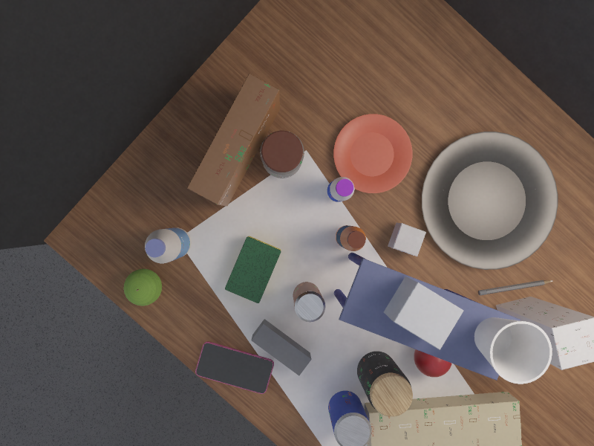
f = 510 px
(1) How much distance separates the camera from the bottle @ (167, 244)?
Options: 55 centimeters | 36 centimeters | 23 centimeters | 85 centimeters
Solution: 85 centimeters
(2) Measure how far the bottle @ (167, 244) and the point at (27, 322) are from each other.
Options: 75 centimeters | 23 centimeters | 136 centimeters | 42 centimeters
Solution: 136 centimeters
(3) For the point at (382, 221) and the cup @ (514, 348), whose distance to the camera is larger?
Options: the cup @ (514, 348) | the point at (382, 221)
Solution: the point at (382, 221)
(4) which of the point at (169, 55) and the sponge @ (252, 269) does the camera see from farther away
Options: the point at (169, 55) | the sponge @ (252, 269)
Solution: the sponge @ (252, 269)
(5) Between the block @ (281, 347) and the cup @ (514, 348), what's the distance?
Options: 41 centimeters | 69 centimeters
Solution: 41 centimeters
